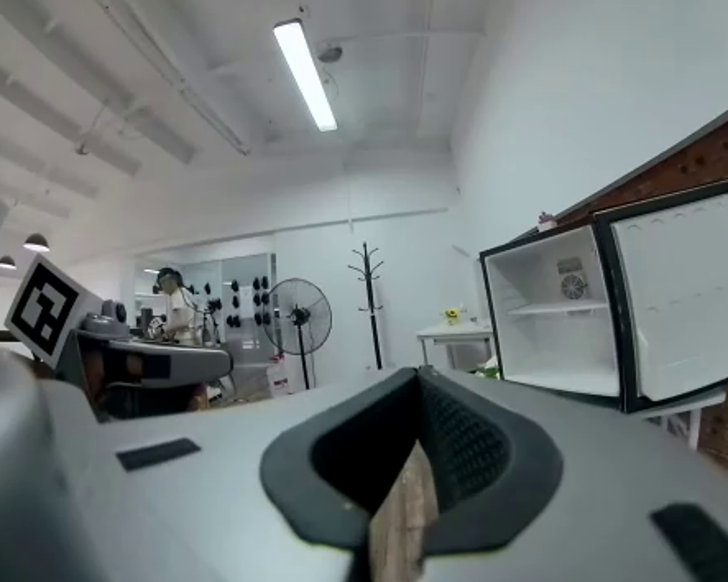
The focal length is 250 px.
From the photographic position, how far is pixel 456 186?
9.356 feet

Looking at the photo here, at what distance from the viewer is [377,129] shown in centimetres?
267.7

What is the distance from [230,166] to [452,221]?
323.3 centimetres

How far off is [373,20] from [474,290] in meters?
2.901

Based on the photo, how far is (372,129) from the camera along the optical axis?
268.3cm

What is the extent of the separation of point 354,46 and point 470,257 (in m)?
2.542

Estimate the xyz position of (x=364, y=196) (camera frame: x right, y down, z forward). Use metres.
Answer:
(-0.025, -1.173, 2.970)

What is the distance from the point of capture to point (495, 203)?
1835 mm

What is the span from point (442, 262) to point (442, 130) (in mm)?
1723

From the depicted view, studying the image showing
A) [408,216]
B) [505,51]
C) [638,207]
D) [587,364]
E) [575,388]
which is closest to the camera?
[638,207]

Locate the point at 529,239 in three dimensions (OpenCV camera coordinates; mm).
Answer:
(451, -131, 570)

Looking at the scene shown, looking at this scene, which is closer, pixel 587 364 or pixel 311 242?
pixel 587 364

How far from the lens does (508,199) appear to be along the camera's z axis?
160.1 centimetres

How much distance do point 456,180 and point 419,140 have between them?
74.3 cm

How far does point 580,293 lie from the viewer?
0.598 metres

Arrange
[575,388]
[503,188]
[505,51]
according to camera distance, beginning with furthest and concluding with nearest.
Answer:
1. [503,188]
2. [505,51]
3. [575,388]

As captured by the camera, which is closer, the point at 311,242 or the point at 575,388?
the point at 575,388

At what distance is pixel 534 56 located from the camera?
779mm

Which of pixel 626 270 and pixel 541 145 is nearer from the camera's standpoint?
pixel 626 270

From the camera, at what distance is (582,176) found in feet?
2.594

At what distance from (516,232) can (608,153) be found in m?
1.007

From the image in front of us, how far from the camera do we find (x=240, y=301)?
3.277 metres

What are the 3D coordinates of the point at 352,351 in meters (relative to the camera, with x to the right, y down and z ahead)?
(-0.138, 0.685, 2.892)
